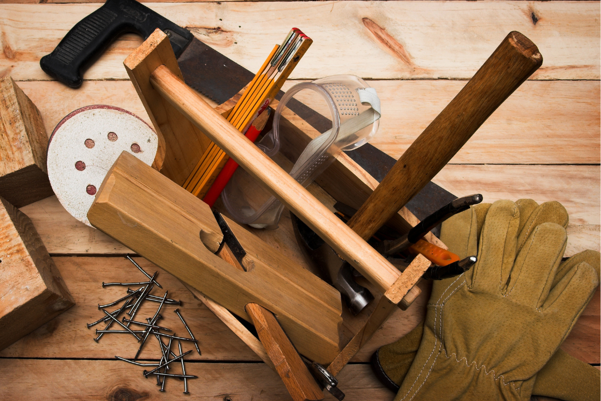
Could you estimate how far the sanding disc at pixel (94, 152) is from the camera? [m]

0.58 m.

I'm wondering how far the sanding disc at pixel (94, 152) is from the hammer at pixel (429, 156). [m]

0.40 m.

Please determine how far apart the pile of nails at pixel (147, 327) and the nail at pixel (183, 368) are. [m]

0.06 m.

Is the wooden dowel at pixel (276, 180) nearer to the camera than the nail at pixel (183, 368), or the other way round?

The wooden dowel.

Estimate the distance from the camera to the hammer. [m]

0.40 m.

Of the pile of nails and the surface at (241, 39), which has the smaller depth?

The pile of nails.

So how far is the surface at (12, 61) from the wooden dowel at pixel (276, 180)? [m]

0.48 m.

